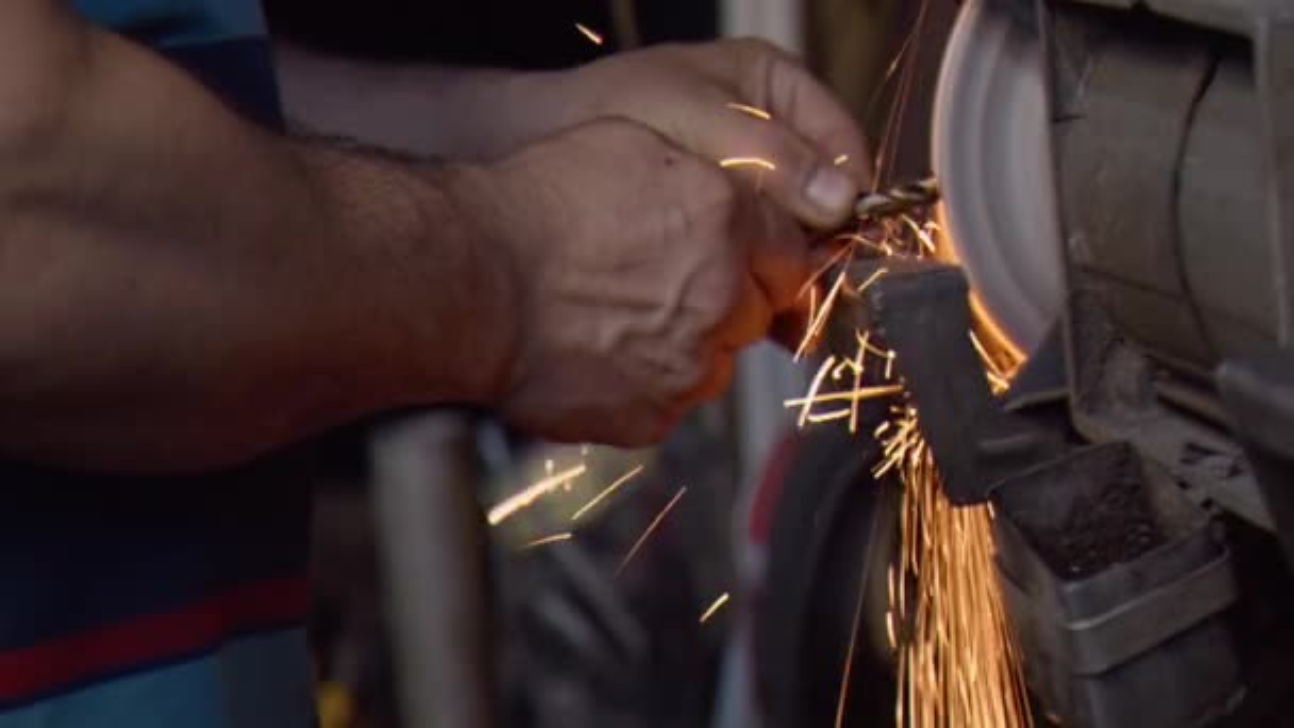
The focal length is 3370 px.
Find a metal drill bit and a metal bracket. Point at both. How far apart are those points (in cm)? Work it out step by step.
Metal drill bit: at (897, 199), depth: about 113.2 cm
Metal bracket: at (952, 379), depth: about 101.5 cm
Difference in the image plane: about 6.1 cm
Depth difference = 113.2 - 101.5 = 11.7 cm
Distance = sqrt(difference in the image plane^2 + depth difference^2) = sqrt(6.1^2 + 11.7^2) = 13.2 cm
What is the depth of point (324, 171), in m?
1.02
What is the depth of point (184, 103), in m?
0.95
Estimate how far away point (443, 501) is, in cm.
96.5
